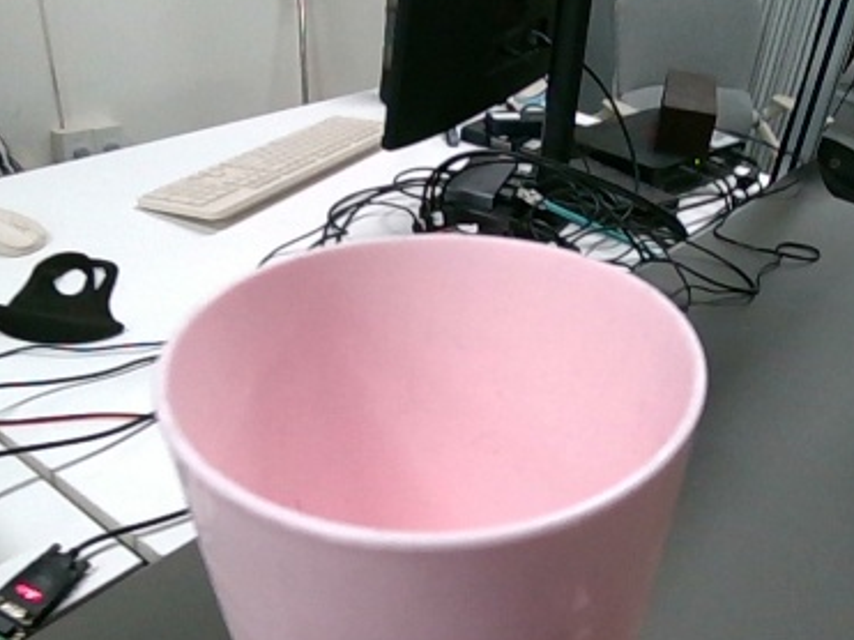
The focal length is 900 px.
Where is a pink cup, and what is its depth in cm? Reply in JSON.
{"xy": [429, 433], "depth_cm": 16.2}
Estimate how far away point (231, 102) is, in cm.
256.1
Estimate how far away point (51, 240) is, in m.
1.003
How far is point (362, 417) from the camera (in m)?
0.156
